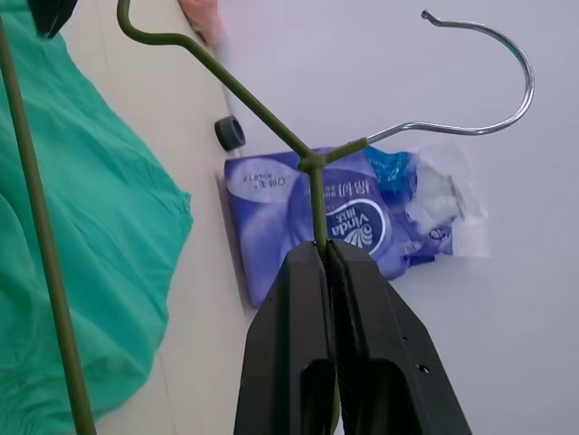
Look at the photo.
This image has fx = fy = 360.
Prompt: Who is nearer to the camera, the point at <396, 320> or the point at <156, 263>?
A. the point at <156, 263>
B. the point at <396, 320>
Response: B.

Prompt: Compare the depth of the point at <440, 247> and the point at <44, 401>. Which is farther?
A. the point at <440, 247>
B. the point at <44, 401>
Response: A.

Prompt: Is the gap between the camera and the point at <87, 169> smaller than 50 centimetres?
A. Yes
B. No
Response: A.

